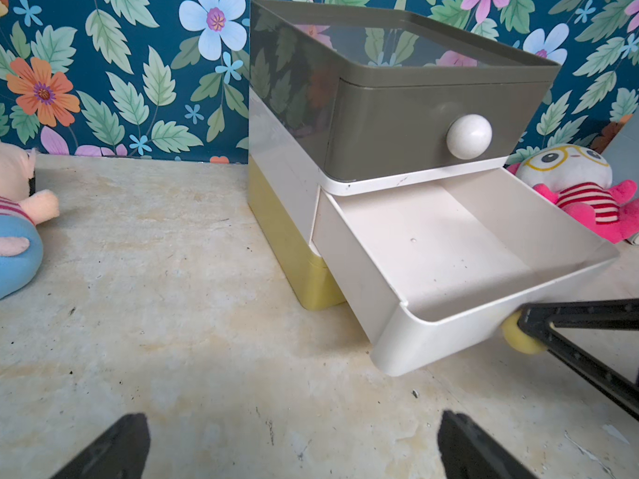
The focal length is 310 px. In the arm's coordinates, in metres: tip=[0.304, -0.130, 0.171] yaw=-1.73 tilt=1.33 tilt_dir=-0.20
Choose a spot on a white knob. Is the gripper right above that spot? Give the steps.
White knob: at (471, 129)
Where the gripper would land: below the picture
Gap right in the picture ≈ 0.120 m
Gap up in the picture ≈ 0.181 m
Picture right, in the arm's axes = (cos(yaw), sin(yaw)) = (cos(-1.73), sin(-1.73)) = (-0.159, -0.987)
Picture up, in the arm's axes = (-sin(yaw), cos(yaw)) = (0.987, -0.159)
Move = gap right · picture right + gap up · picture up = 0.120 · (-0.159, -0.987) + 0.181 · (0.987, -0.159) = (0.160, -0.147) m
New position = tip + move = (0.304, -0.130) + (0.160, -0.147) = (0.464, -0.277) m
Length of the move = √(0.160² + (-0.147)²) = 0.217 m
Lined up (within 0.02 m)? 0.217 ≥ 0.02, so no
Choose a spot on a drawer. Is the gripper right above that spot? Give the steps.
Drawer: at (440, 253)
Where the gripper would land: below the picture
Gap right in the picture ≈ 0.139 m
Gap up in the picture ≈ 0.175 m
Picture right, in the arm's axes = (cos(yaw), sin(yaw)) = (cos(-1.73), sin(-1.73)) = (-0.159, -0.987)
Picture up, in the arm's axes = (-sin(yaw), cos(yaw)) = (0.987, -0.159)
Move = gap right · picture right + gap up · picture up = 0.139 · (-0.159, -0.987) + 0.175 · (0.987, -0.159) = (0.151, -0.165) m
New position = tip + move = (0.304, -0.130) + (0.151, -0.165) = (0.455, -0.295) m
Length of the move = √(0.151² + (-0.165)²) = 0.224 m
Lined up (within 0.02 m)? 0.224 ≥ 0.02, so no
